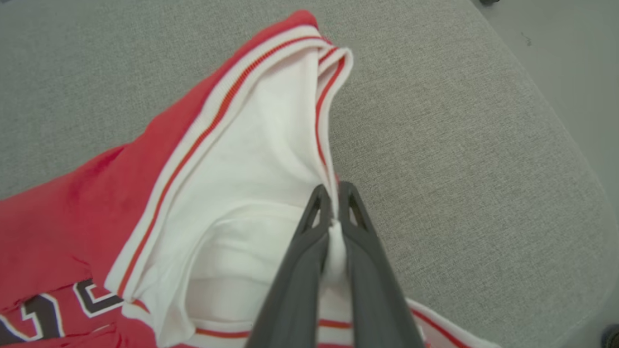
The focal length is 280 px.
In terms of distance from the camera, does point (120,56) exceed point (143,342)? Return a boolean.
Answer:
True
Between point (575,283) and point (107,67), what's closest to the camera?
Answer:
point (575,283)
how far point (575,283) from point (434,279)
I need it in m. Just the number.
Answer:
0.09
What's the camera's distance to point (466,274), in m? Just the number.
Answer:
0.17
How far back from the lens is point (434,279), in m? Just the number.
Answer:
0.17
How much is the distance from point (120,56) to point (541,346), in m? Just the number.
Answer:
0.36
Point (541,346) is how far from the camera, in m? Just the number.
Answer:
0.16
